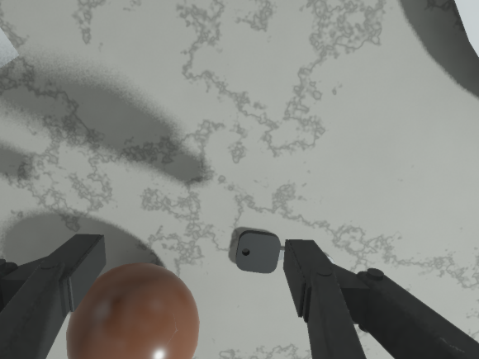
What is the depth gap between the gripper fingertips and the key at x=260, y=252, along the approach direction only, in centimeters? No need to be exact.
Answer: 4
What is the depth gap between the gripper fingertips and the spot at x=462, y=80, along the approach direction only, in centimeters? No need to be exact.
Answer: 4
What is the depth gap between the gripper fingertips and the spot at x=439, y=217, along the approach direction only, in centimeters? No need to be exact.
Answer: 4
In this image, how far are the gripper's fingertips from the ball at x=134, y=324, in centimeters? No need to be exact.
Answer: 4
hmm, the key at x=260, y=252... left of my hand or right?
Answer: right
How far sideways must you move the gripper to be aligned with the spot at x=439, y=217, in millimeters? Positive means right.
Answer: +118
